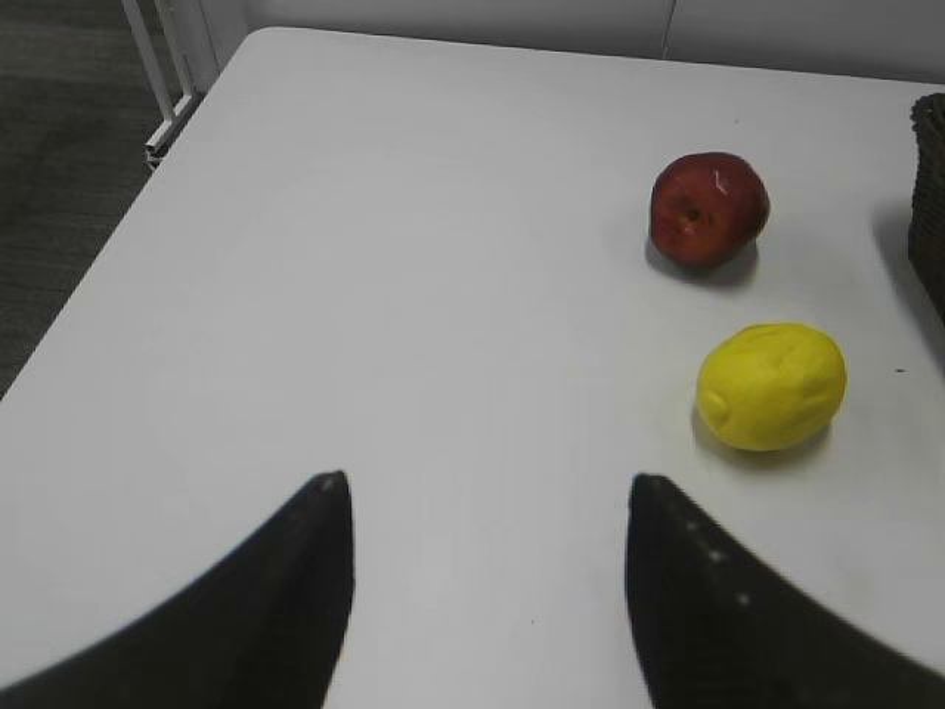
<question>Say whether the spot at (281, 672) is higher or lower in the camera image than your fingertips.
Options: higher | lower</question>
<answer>lower</answer>
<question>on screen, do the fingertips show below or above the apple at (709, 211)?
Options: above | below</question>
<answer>below</answer>
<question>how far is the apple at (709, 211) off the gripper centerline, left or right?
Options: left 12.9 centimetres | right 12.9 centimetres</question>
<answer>right 12.9 centimetres</answer>
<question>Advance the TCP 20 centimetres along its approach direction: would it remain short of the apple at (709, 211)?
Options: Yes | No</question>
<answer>Yes</answer>
